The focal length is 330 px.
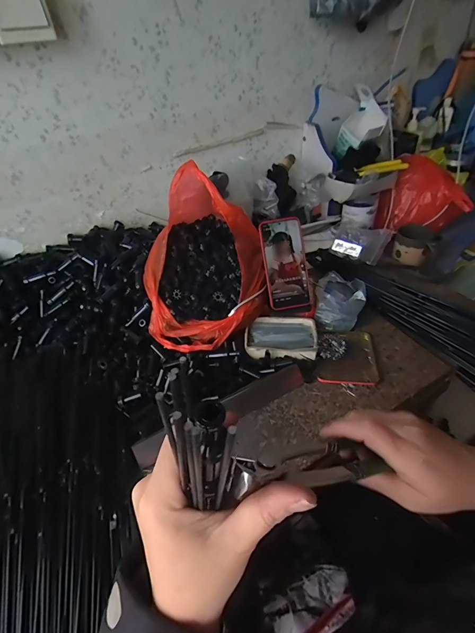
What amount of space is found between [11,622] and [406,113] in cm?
138.4

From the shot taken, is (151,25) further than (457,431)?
No

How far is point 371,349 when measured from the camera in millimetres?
603

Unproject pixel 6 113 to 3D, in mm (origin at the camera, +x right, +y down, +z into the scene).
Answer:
(-417, -365, 594)

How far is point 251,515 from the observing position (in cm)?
17.7

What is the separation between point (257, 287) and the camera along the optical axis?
0.61 meters

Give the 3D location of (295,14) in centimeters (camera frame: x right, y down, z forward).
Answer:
(13.0, -68.4, 74.8)

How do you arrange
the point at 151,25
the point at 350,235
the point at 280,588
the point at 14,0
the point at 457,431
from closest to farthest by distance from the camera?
the point at 14,0
the point at 151,25
the point at 350,235
the point at 280,588
the point at 457,431

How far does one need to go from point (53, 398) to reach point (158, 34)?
0.70 meters

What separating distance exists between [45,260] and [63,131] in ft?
0.85

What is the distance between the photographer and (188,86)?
2.370ft

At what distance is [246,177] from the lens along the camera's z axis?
784mm

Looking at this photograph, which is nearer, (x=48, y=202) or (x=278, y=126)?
(x=48, y=202)

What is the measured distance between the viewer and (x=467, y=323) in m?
0.60

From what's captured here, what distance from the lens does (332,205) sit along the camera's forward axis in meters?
0.92

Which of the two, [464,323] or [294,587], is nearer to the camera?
[464,323]

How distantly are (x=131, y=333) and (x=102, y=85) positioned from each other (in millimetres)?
487

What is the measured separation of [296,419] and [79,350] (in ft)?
1.29

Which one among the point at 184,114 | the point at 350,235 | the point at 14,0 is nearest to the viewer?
the point at 14,0

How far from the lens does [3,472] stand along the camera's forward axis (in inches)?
17.05

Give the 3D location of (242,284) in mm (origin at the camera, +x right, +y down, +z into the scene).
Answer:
(8, -57, 601)

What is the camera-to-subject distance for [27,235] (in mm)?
723

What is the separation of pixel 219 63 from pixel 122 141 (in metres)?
0.27
